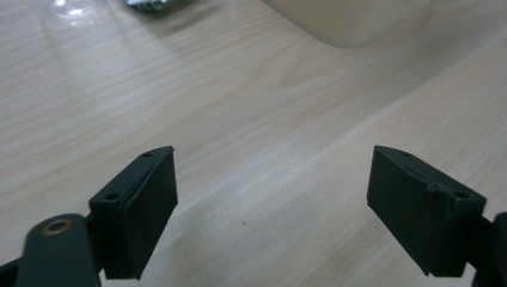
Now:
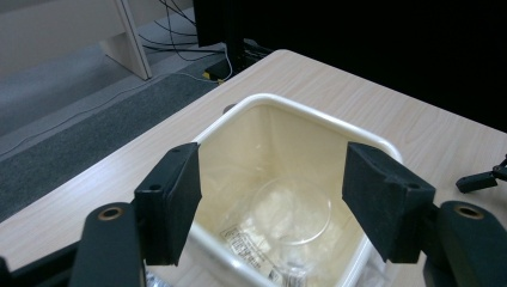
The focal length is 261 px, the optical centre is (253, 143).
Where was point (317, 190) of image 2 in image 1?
out of view
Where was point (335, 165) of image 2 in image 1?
out of view
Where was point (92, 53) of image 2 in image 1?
out of view
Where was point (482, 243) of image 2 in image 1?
on the gripper
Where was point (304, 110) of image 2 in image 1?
out of view
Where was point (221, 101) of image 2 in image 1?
out of view
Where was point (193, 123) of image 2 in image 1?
out of view
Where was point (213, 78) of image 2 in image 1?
out of view
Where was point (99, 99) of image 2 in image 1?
out of view
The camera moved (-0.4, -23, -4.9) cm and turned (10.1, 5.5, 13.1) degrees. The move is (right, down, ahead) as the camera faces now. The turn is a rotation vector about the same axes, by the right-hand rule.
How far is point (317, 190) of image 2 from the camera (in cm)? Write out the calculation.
Same point in image 1: out of view, so can't triangulate
Estimated depth: about 30.5 cm
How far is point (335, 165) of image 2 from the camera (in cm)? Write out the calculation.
Same point in image 1: out of view, so can't triangulate
Estimated depth: about 26.5 cm
